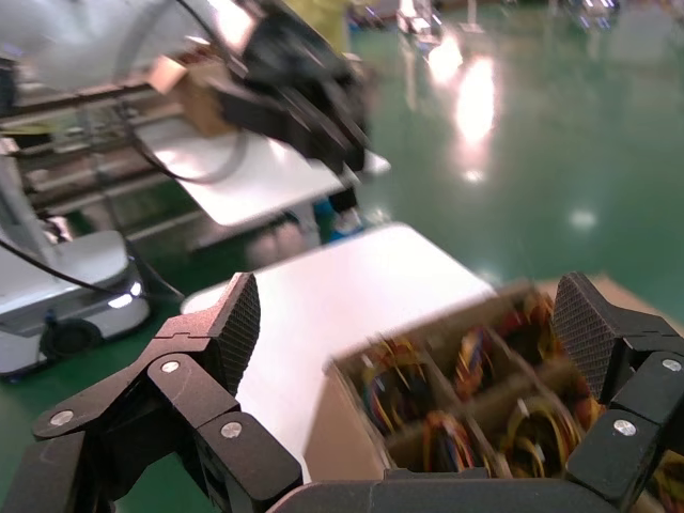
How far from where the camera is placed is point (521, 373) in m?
0.441

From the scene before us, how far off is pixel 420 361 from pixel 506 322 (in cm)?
11.6

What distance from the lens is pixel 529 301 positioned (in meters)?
0.492

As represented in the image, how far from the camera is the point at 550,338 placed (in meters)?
0.461

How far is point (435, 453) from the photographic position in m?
0.375

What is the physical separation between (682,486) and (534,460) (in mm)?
108

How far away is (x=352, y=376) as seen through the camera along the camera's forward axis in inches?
18.31

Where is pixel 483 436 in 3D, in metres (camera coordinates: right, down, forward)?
(0.121, 0.154, 0.387)

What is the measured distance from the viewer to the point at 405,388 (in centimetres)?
47.0

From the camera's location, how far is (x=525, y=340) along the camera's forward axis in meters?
0.493

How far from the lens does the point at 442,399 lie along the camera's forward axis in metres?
0.441

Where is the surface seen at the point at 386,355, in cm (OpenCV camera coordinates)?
(4.4, 9.7, 45.2)

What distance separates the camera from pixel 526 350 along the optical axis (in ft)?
1.593

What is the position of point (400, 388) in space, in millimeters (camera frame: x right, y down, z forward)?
(60, 134, 468)
